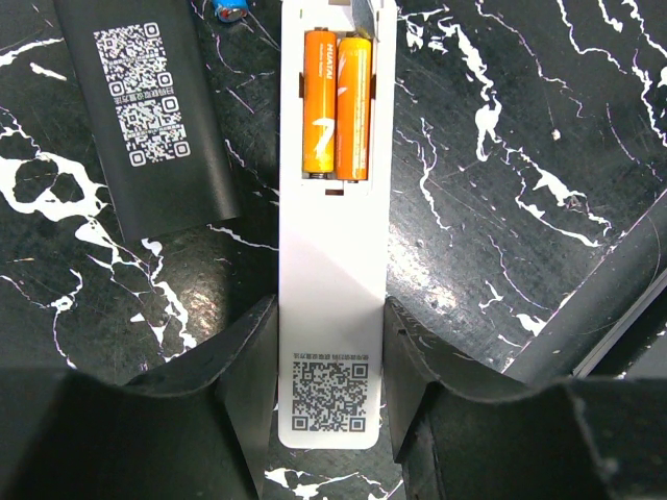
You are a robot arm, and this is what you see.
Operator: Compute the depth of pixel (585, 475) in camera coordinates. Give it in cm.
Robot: 3.2cm
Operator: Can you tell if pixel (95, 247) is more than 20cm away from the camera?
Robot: no
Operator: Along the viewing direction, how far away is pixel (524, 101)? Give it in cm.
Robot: 15.6cm
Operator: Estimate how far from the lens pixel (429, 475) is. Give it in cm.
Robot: 7.0cm
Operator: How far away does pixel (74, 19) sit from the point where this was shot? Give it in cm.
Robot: 11.9cm
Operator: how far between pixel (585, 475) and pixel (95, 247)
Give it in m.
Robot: 0.152m
